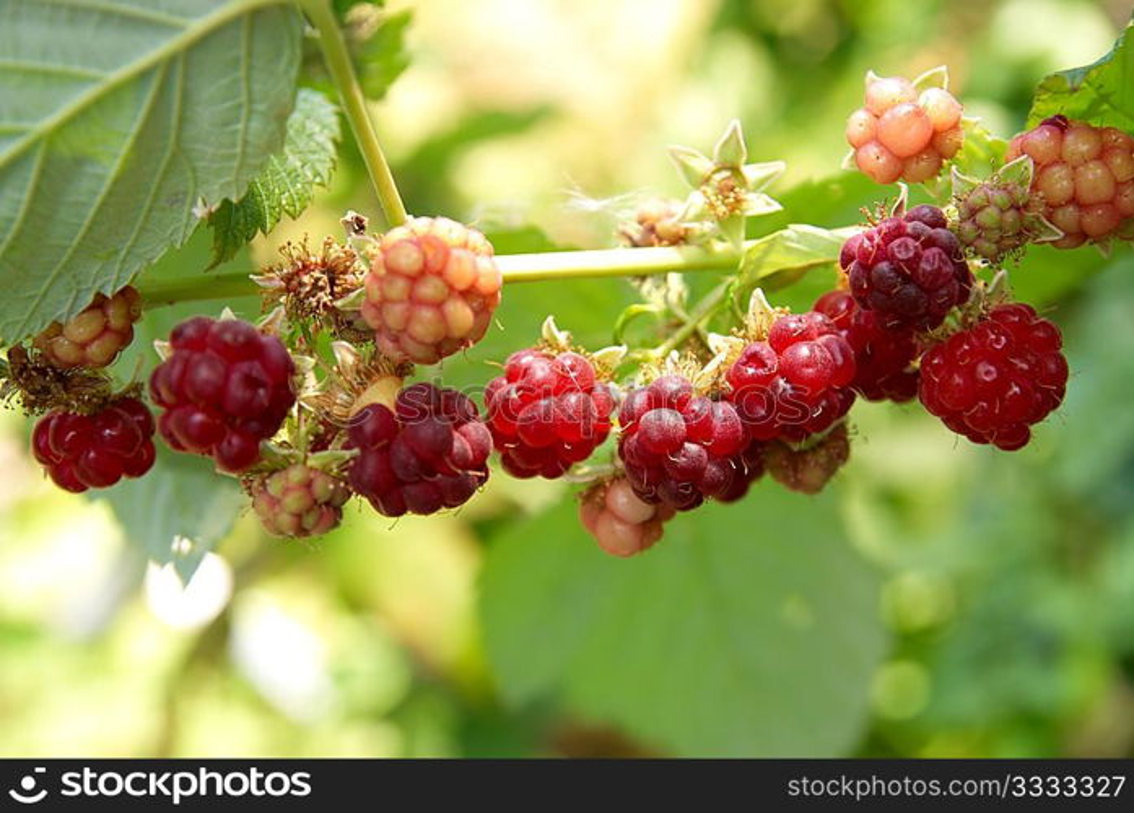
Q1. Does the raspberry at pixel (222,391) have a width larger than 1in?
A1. no

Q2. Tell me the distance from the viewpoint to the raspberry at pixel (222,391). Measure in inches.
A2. 6.9

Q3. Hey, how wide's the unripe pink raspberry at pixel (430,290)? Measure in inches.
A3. 0.6

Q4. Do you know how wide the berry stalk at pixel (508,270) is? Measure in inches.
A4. 0.1

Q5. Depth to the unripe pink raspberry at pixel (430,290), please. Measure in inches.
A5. 7.0

